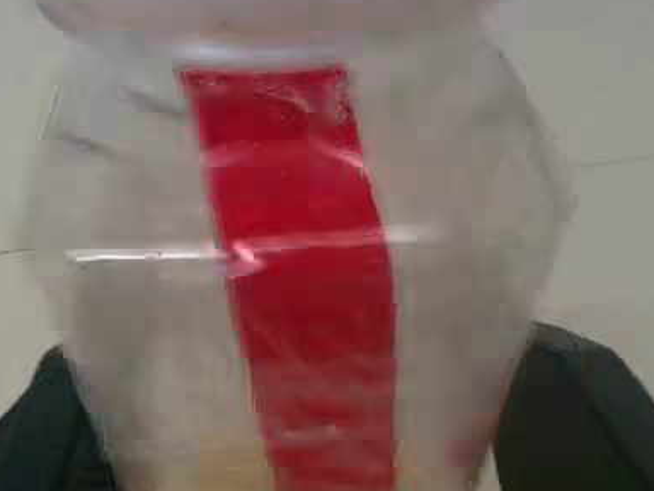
> What distance separates the spot at pixel [84, 437] from the camera? Measure in cm.
6.4
> I want to know how far the spot at pixel [40, 418] is from the camera. Measure in cm.
6.4
> What depth would a depth sensor at the camera report for the spot at pixel [632, 386]? Measure in cm.
7.7
> How far is the spot at pixel [627, 391] from me, looking through this camera? Measure in cm.
7.5
> Work out how far the spot at pixel [312, 418] is from the camera's viewpoint. Measure in cm.
6.1
> What distance is the spot at pixel [92, 479] from the camera at? Measure in cm.
6.4
> how far is it the spot at pixel [92, 479] to the spot at pixel [627, 391]
Measure in cm.
5.7
